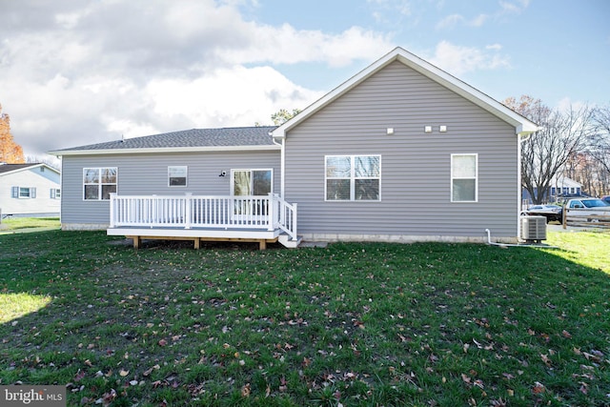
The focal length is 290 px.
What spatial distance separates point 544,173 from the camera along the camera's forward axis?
86.7 feet

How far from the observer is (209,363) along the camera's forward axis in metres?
2.84

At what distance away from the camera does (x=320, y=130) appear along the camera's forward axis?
9359mm

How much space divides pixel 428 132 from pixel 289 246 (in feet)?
17.9

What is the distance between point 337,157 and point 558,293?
20.5 feet

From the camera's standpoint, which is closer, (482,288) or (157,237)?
(482,288)

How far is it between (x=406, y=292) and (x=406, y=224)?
4.64m

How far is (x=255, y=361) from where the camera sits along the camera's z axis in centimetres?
285

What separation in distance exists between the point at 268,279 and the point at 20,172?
29.8 m

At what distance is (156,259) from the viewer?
24.2ft

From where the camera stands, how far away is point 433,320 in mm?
3736

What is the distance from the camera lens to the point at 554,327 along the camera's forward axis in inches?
138

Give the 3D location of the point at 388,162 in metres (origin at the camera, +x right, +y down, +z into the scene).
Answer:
(2.61, -1.28, 9.04)

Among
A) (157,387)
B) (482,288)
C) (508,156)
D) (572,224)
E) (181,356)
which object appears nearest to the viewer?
(157,387)

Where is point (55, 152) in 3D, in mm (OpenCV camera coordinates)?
(-10825, -2194, 12531)

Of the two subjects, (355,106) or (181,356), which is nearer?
(181,356)

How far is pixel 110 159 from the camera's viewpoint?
1234 cm

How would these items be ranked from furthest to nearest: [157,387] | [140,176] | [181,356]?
1. [140,176]
2. [181,356]
3. [157,387]

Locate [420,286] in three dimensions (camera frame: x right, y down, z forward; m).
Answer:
(2.02, 1.45, 5.04)

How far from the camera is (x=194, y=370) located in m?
2.72

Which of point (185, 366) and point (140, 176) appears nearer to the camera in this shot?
point (185, 366)

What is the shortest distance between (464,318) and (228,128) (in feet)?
46.4

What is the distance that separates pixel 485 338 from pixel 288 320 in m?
2.34
